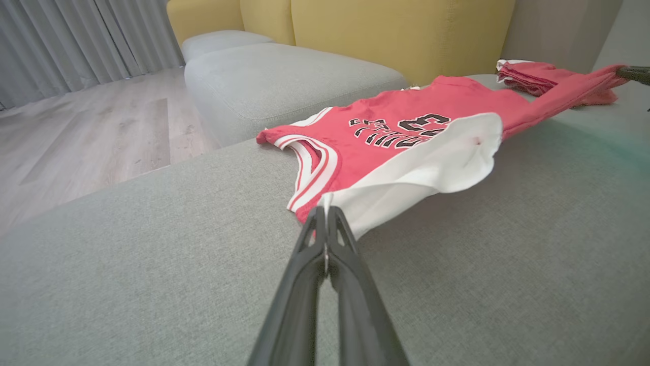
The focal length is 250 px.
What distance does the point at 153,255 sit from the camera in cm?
22.6

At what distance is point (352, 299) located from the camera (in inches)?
2.58

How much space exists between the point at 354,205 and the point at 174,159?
4.140 feet

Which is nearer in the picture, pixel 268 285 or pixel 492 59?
pixel 268 285

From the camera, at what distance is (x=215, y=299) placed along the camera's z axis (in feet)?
0.619

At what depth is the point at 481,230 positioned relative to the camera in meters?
0.221

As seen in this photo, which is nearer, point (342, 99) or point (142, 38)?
point (342, 99)

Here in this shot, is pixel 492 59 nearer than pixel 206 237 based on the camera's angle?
No

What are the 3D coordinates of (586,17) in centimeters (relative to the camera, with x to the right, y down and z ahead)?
(69.1, -46.6, 60.0)

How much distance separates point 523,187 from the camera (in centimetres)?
25.7

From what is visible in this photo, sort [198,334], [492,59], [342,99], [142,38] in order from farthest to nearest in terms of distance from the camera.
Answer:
[142,38] > [492,59] > [342,99] > [198,334]

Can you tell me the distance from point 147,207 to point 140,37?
3437 millimetres

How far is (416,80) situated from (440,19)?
172 millimetres

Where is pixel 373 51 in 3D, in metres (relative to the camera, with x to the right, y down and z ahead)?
(0.181, -0.531, 0.914)

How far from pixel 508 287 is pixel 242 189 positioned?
0.268 metres

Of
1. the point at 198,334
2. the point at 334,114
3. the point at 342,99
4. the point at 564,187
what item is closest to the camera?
the point at 198,334

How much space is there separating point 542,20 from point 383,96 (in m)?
0.657

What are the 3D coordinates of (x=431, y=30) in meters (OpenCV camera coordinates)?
(0.303, -0.463, 0.687)

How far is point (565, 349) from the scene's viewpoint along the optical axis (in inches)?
6.06

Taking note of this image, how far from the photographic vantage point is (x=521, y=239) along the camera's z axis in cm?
21.3

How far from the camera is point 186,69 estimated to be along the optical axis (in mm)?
1213

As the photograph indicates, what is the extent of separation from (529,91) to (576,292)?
1.382ft

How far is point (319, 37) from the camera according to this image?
4.019 ft
